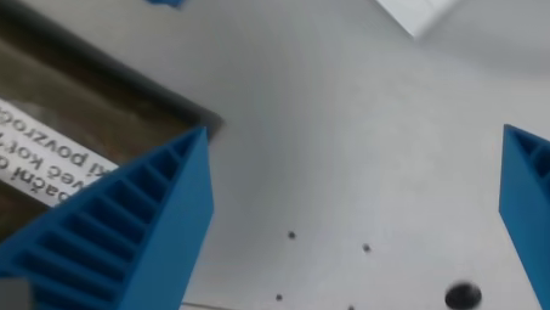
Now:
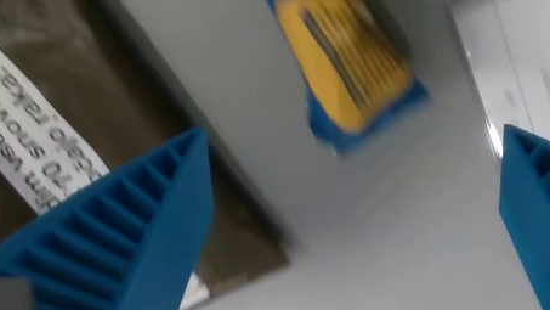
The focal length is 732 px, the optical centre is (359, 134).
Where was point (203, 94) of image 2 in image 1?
[65, 16]
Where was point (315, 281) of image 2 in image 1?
[246, 146]
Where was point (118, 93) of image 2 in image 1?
out of view
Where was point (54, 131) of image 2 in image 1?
out of view
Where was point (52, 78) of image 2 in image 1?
out of view
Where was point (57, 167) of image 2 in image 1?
out of view
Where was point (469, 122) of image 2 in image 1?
out of view
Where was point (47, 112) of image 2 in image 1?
out of view
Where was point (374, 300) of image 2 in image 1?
[305, 143]
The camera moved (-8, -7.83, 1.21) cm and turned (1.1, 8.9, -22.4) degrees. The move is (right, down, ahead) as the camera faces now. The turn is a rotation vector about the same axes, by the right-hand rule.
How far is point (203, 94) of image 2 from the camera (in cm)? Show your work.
In image 1: (65, 16)
Lens distortion: small
Corrected for the turn = (65, 16) rotated by (-1.1, -8.9, 22.4) degrees = (-1, -111)
Shift in y = -111 − 94 = -205 px
Pixels from centre = -111 − 134 = -245 px
Depth = (focal length × move down − pixels from centre × move ahead) ÷ shift = (732 × (-7.83) − (-245) × 1.21) ÷ (-205) = (-5731.56 − (-296.45)) ÷ (-205) = -5435.11 ÷ (-205) = 26.5 cm
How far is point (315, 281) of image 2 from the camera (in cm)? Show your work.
In image 1: (246, 146)
Lens distortion: small
Corrected for the turn = (246, 146) rotated by (-1.1, -8.9, 22.4) degrees = (130, 92)
Shift in y = 92 − 281 = -189 px
Pixels from centre = 92 − 134 = -42 px
Depth = (focal length × move down − pixels from centre × move ahead) ÷ shift = (732 × (-7.83) − (-42) × 1.21) ÷ (-189) = (-5731.56 − (-50.82)) ÷ (-189) = -5680.74 ÷ (-189) = 30.1 cm
